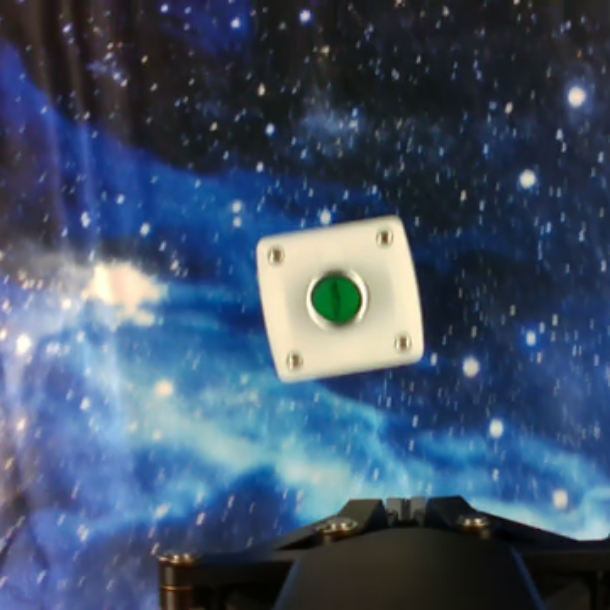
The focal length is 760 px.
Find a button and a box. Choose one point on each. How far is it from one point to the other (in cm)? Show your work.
Button: pixel (334, 297), depth ≈ 36.2 cm
Box: pixel (370, 255), depth ≈ 37.0 cm
Gap across the image ≈ 2.6 cm
Depth gap = 37.0 − 36.2 = 0.8 cm
Total distance = √(gap across the image² + depth gap²) = √(2.6² + 0.8²) = 2.7 cm
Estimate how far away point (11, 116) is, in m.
0.44
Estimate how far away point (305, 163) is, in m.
0.44
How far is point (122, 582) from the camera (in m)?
0.45
